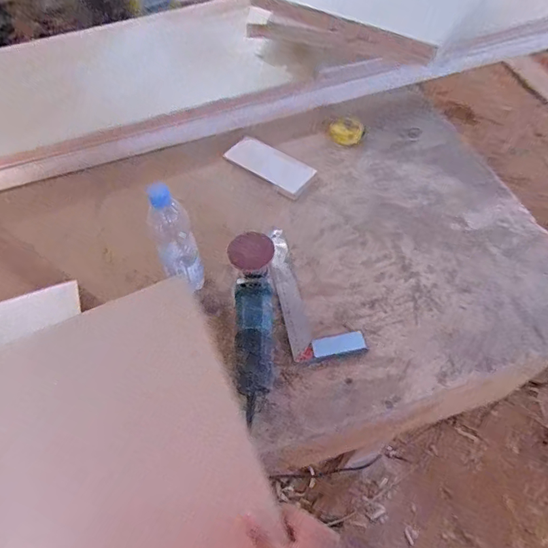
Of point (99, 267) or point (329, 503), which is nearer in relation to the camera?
point (99, 267)

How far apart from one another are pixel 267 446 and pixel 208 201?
0.538 m

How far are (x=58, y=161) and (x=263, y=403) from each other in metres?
0.743

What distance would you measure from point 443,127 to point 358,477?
1026 mm

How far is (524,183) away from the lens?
2.083 m

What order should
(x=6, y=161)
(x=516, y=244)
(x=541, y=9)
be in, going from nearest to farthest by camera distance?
(x=516, y=244) → (x=6, y=161) → (x=541, y=9)

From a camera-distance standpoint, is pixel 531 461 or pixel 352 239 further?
pixel 531 461

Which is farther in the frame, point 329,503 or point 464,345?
point 329,503

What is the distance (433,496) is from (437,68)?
3.969 feet

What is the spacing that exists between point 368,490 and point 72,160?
1254 millimetres

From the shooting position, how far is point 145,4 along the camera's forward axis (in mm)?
2505

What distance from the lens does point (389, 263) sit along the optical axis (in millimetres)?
856

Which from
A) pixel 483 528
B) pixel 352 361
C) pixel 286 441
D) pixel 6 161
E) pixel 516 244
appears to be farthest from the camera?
pixel 483 528

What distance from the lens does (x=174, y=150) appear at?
1057 mm

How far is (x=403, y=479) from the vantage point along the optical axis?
53.60 inches

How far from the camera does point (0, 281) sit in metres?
1.016

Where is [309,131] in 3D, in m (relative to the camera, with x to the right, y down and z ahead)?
(0.081, -0.324, 1.061)

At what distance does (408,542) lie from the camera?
4.091 feet

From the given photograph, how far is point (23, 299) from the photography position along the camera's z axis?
2.497ft

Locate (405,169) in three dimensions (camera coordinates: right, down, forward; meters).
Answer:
(0.287, -0.222, 1.000)

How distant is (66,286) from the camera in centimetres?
77.1

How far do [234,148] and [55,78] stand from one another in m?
0.442

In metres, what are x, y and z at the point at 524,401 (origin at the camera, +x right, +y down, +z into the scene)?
(0.842, 0.436, 1.465)
